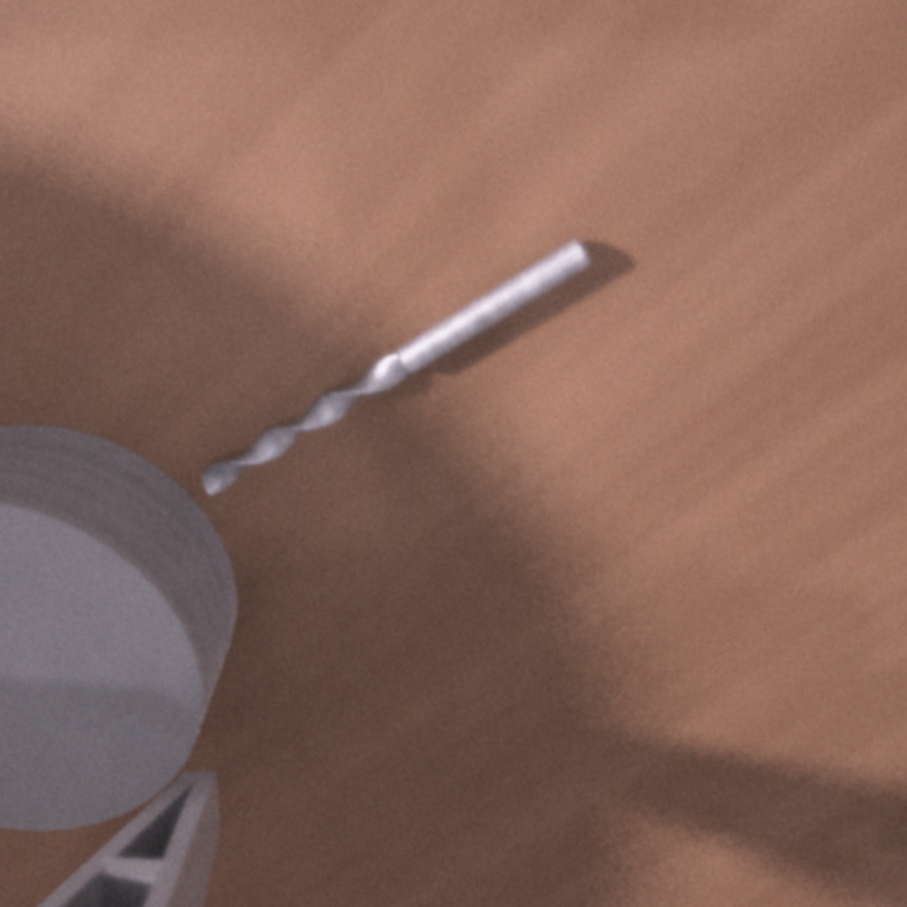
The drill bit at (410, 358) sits 2.1 inches from the gripper's fingertips.
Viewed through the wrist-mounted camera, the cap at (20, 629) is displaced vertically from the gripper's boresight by 0.7 inches up.
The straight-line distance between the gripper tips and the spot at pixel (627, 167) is 2.6 inches.
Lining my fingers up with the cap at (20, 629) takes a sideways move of 2.4 inches to the left.
